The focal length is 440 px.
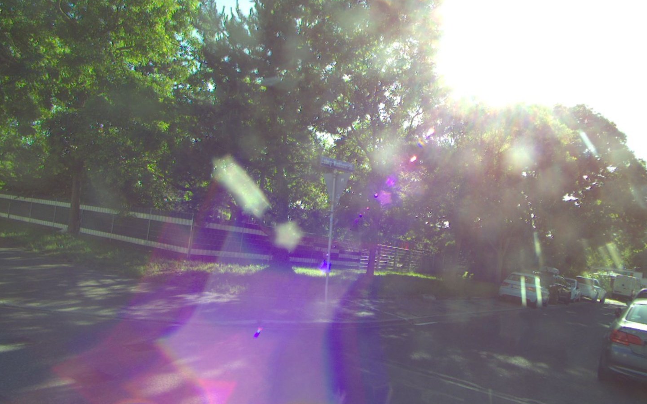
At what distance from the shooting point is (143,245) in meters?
17.8

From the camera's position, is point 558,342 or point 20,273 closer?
point 20,273

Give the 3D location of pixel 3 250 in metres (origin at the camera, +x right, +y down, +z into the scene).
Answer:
(-8.42, 1.25, 11.98)

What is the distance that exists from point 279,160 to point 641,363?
905cm

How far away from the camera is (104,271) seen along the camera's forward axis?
1061 cm

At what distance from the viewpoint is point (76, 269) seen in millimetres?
10300

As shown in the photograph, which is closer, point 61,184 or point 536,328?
point 536,328

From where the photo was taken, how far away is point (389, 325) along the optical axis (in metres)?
9.60

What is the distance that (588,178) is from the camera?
1422 inches

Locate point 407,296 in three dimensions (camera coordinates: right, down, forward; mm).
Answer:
(2800, 3019, 14479)

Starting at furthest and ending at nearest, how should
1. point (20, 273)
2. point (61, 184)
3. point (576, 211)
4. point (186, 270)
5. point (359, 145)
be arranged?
point (576, 211) > point (61, 184) > point (359, 145) > point (186, 270) > point (20, 273)

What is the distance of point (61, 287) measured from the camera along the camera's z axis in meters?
8.21

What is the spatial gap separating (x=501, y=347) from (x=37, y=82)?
615 inches

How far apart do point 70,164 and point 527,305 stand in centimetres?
1935

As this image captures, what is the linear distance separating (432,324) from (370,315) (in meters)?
1.66

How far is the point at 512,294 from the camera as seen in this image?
1949 centimetres

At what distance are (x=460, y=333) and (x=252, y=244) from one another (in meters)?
11.0

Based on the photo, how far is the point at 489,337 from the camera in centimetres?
972

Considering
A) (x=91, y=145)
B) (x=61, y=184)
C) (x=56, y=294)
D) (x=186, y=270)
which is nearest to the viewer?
(x=56, y=294)

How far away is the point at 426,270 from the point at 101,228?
2430 centimetres

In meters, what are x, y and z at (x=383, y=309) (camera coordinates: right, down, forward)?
(1.54, 2.67, 11.27)

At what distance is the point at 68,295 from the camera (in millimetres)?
7781
